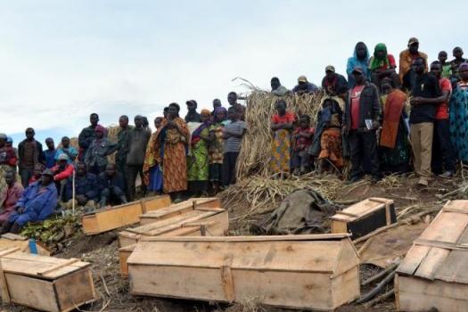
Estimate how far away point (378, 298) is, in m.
3.510
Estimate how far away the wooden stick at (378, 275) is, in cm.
393.6
